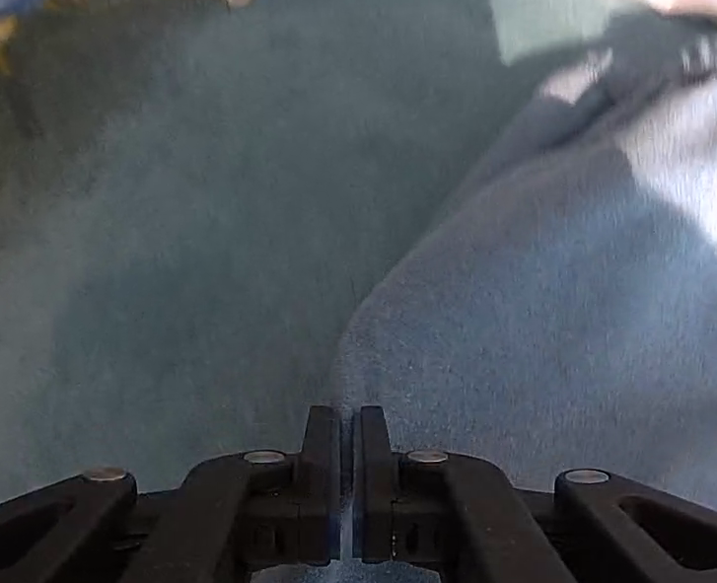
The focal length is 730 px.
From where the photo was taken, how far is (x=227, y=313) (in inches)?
8.14

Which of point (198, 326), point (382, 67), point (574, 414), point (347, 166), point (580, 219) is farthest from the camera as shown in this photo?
point (382, 67)

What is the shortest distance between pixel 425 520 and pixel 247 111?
0.619 ft

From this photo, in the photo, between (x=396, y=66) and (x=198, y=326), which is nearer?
(x=198, y=326)

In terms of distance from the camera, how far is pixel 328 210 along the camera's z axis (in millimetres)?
228

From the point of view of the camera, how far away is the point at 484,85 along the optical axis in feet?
0.864

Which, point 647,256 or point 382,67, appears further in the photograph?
point 382,67

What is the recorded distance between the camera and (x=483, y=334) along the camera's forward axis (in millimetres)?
159

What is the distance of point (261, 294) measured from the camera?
8.28 inches

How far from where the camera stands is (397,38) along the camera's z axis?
27.8cm

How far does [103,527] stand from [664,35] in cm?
29.6

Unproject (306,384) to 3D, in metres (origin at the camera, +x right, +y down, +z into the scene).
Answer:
(-0.014, 0.025, 0.194)

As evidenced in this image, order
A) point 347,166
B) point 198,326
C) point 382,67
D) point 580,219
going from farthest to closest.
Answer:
point 382,67
point 347,166
point 198,326
point 580,219

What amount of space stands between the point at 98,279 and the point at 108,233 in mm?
18

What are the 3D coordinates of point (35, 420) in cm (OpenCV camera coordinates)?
(-8.8, 3.6, 18.5)

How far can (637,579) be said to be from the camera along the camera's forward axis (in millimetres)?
70

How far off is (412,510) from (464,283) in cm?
7.6

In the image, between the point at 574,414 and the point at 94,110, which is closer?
the point at 574,414

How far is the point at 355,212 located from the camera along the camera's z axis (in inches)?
8.97

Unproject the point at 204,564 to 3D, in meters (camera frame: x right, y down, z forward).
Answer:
(-0.016, 0.028, 0.071)

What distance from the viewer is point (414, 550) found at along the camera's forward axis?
0.324ft

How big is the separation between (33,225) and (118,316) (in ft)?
0.165
